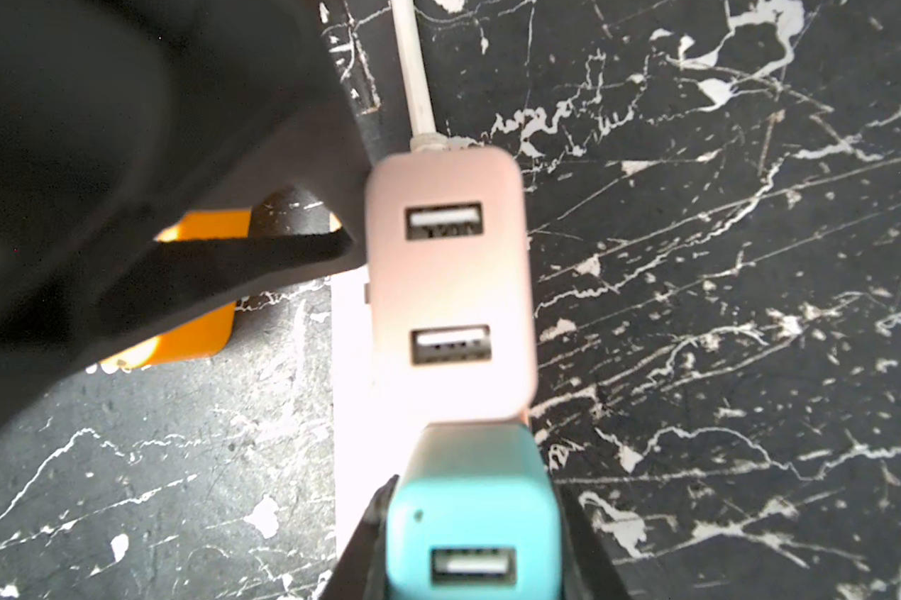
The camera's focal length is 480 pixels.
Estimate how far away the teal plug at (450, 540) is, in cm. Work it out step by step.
Actual size ≈ 2.5 cm
Edge pixels: (386, 540), (560, 540)
Size in the image = 560 − 386 = 174 px
Depth = focal length × actual size / size in the image = 480 × 2.5 / 174 = 6.9 cm
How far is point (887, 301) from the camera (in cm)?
13.8
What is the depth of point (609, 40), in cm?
15.4
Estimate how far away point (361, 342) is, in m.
0.153
